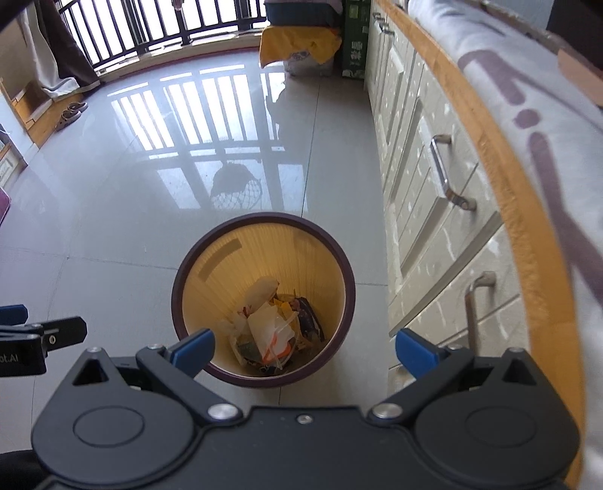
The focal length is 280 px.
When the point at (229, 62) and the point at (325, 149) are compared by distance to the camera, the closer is the point at (325, 149).
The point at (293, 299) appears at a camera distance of 58.6 cm.
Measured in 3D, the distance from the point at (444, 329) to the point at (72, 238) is 110.3 cm.
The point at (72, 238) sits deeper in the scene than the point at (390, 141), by 16.0 cm.
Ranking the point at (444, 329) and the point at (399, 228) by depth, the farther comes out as the point at (399, 228).
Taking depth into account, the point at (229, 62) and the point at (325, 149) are 105.3 cm apart.
